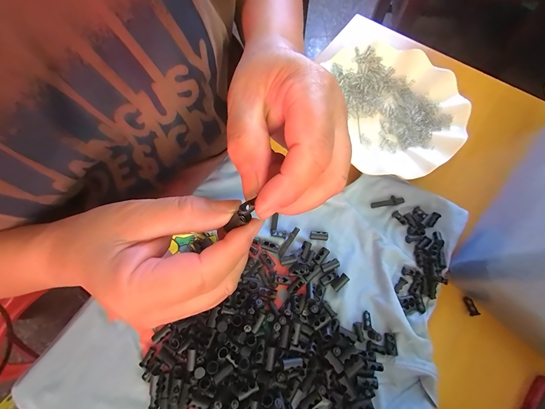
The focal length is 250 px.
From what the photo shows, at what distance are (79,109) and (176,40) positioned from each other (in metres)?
0.081

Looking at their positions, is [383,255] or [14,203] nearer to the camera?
[14,203]

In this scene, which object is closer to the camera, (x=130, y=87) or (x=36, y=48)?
(x=36, y=48)

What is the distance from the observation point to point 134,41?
156 mm

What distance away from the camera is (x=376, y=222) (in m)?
0.267

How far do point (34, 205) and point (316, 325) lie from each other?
9.44 inches

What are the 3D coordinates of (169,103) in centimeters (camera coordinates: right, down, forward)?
(-7.5, -7.4, 18.2)

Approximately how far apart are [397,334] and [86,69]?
320 mm

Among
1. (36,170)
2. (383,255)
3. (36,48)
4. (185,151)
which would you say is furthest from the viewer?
(383,255)

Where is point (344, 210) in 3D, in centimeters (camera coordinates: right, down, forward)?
(7.9, 0.6, 27.1)

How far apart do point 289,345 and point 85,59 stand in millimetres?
261

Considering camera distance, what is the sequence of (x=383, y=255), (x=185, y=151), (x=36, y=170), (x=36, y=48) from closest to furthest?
1. (x=36, y=48)
2. (x=36, y=170)
3. (x=185, y=151)
4. (x=383, y=255)

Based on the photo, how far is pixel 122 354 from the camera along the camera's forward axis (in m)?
0.230

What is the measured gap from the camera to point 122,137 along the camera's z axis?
0.199 metres

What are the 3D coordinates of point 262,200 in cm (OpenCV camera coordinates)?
(-0.5, -0.2, 11.9)

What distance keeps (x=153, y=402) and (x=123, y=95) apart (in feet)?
0.814

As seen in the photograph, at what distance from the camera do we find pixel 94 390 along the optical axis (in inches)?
8.67

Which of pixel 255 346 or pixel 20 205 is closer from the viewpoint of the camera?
pixel 20 205

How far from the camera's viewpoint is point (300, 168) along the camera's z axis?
109 millimetres

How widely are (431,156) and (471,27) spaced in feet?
3.774

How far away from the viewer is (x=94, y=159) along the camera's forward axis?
0.189 meters

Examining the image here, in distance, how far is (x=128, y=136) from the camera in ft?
0.658

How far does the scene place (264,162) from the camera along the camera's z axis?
124mm
